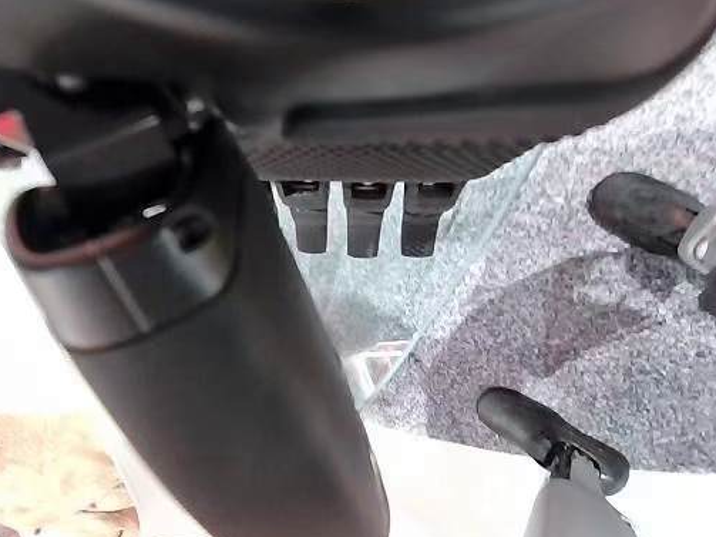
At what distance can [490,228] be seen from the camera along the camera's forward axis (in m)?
0.622

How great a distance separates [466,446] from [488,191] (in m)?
0.389

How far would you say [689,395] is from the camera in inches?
21.50

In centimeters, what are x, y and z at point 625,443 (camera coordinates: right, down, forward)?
(35.1, 23.1, 58.1)

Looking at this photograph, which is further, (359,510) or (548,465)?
(548,465)

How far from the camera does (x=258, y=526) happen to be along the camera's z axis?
0.084 m

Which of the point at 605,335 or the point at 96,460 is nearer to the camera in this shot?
the point at 96,460

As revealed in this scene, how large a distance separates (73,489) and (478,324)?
21.12 inches

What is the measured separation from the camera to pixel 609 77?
0.050m

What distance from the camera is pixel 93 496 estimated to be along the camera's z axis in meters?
0.405

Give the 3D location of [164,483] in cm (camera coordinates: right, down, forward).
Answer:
(-3.6, 3.9, 7.5)

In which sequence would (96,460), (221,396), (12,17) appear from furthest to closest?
(96,460) → (221,396) → (12,17)

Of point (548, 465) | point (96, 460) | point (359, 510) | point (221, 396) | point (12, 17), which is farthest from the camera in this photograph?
point (548, 465)

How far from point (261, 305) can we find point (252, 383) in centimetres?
1.3

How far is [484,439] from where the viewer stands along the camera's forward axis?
25.78 inches

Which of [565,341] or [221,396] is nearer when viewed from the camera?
[221,396]

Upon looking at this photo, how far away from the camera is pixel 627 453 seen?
58.1 cm

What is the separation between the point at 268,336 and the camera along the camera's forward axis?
6.8 centimetres

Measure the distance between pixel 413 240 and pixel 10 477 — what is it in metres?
0.478

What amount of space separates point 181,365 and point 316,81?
0.043m

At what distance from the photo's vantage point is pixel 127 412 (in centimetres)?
6.5

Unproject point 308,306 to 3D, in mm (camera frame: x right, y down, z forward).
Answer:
(-9, 7, 76)

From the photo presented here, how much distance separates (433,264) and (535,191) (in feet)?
0.558
